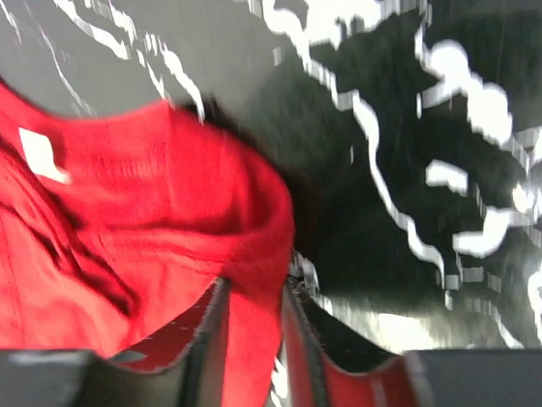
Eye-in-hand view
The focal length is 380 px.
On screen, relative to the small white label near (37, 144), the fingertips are lower.
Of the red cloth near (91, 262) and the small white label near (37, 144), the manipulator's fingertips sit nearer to the red cloth.
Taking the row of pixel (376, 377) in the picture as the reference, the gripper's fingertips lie above it.
